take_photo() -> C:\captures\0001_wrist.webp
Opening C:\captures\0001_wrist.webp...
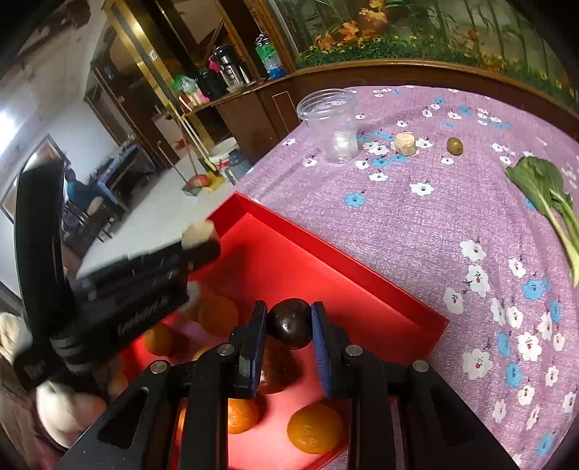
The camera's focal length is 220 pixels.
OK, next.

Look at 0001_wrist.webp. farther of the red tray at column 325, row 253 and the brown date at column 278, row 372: the red tray
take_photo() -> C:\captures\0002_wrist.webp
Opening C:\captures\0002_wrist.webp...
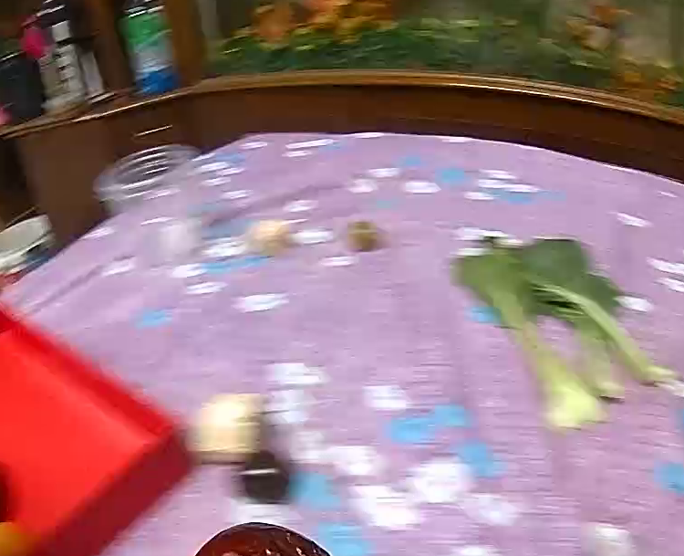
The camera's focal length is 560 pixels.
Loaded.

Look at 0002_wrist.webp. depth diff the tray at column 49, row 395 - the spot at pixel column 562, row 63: -85 centimeters
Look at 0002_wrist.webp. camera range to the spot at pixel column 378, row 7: 125 centimeters
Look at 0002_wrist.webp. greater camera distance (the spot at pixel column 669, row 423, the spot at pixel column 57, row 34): the spot at pixel column 57, row 34
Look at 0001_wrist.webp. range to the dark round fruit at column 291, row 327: 11 centimeters
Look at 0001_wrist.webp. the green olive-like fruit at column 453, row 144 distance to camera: 20 centimeters
